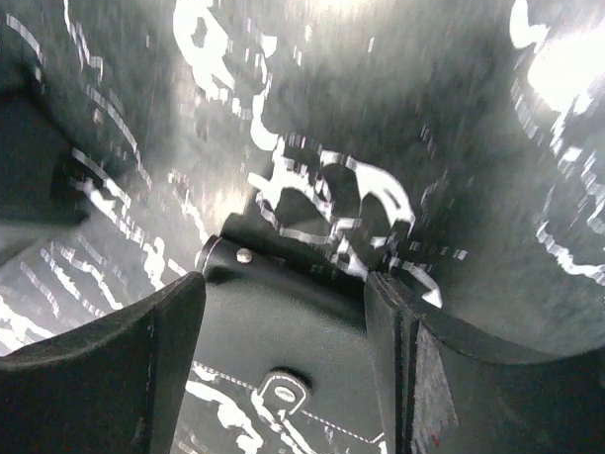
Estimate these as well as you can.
Camera-to-point (6, 90) range? Tell me briefly.
Point (6, 90) has a depth from the camera of 143 mm.

Distance of point (459, 331) from the lens? Tell me briefly.
Looking through the camera, point (459, 331) is about 85 mm away.

From the camera, how far is point (395, 56)? Tell me briefly.
Along the camera's viewing axis, point (395, 56) is 108 mm out.

